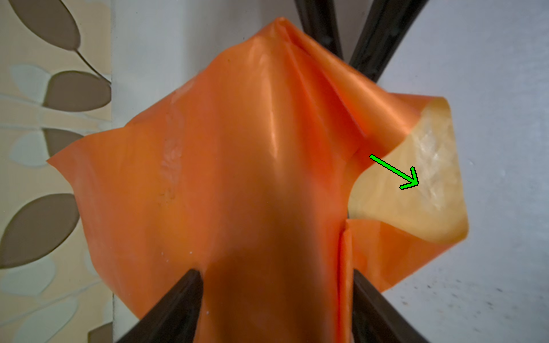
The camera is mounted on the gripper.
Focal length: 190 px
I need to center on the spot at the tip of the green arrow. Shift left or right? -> right
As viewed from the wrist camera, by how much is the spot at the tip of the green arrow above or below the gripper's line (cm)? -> up 3.3 cm
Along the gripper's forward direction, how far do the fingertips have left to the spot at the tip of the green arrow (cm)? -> 3.1 cm
